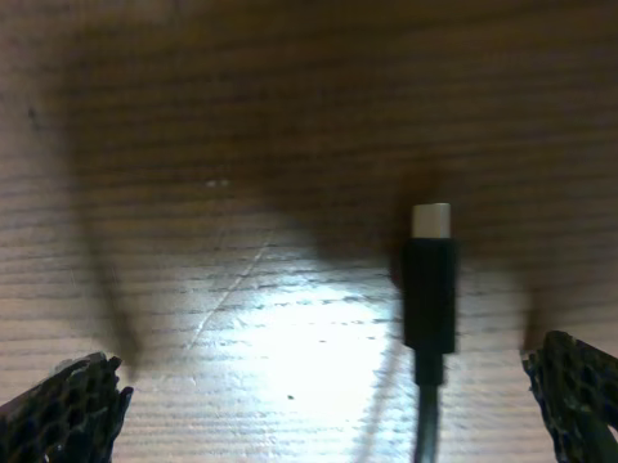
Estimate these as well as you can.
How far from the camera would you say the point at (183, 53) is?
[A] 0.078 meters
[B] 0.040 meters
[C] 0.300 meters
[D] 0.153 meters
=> [A] 0.078 meters
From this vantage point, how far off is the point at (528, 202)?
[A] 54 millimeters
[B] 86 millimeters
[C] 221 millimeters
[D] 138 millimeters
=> [B] 86 millimeters
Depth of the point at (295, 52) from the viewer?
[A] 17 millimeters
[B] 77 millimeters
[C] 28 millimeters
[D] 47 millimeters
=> [B] 77 millimeters
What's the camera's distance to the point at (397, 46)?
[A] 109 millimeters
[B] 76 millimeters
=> [B] 76 millimeters
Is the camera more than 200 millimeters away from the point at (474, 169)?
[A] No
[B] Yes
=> [A] No
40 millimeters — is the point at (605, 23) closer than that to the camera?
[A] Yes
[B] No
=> [B] No
